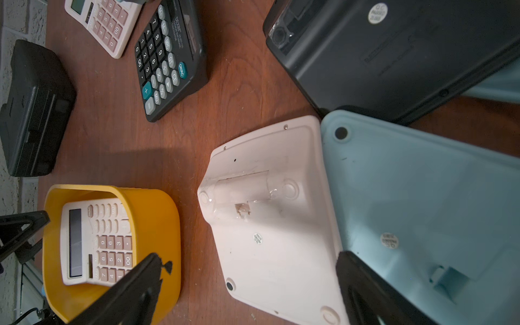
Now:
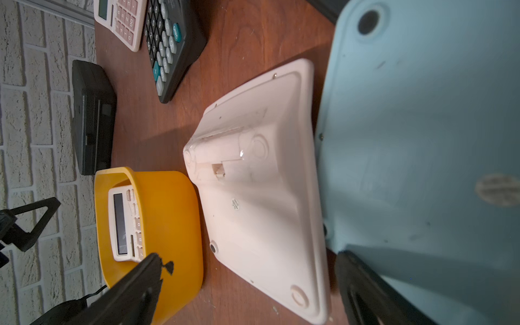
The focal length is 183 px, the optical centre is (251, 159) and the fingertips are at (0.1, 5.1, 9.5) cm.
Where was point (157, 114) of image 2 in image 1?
[138, 129]
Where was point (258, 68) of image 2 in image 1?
[255, 121]
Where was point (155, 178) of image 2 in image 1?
[142, 197]
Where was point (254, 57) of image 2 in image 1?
[253, 111]
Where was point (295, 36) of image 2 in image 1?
[288, 108]
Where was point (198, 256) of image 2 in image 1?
[178, 270]
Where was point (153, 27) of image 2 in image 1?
[149, 49]
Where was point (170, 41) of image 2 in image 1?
[173, 74]
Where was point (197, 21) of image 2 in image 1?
[205, 67]
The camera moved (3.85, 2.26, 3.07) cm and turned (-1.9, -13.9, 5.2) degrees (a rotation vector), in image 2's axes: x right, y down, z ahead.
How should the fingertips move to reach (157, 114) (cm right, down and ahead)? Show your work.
Same point in image 1: (138, 129)
Lens distortion: small
With the camera's turn undone = (138, 129) rotated by (1.9, 13.9, -5.2) degrees = (190, 134)
Disparity in x = 190 - 157 = 33 px
Pixels from centre = 190 - 251 = -61 px
Depth = (focal length · move right - pixels from centre · move ahead) / disparity = (183 · 3.85 - (-61) · 3.07) / 33 = (704.55 - (-187.27)) / 33 = 891.82 / 33 = 27.0 cm
Right of the camera ≈ -13.8 cm
Down from the camera ≈ -6.1 cm
Offset = (right, down, depth) - fingertips = (-13.8, -6.1, 27.0) - (0.1, 5.1, 9.5) = (-13.9, -11.2, 17.5) cm
Between the fingers? no
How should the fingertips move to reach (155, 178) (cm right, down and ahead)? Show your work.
Same point in image 1: (142, 197)
Lens distortion: small
With the camera's turn undone = (142, 197) rotated by (1.9, 13.9, -5.2) degrees = (199, 194)
Disparity in x = 199 - 155 = 44 px
Pixels from centre = 199 - 251 = -52 px
Depth = (focal length · move right - pixels from centre · move ahead) / disparity = (183 · 3.85 - (-52) · 3.07) / 44 = (704.55 - (-159.64)) / 44 = 864.19 / 44 = 19.6 cm
Right of the camera = (x - centre x) · depth / focal length = (155 - 251) · 19.6 / 183 = -10.3 cm
Down from the camera = (y - centre y) · depth / focal length = (178 - 159) · 19.6 / 183 = 2.0 cm
Offset = (right, down, depth) - fingertips = (-10.3, 2.0, 19.6) - (0.1, 5.1, 9.5) = (-10.4, -3.1, 10.1) cm
Between the fingers? no
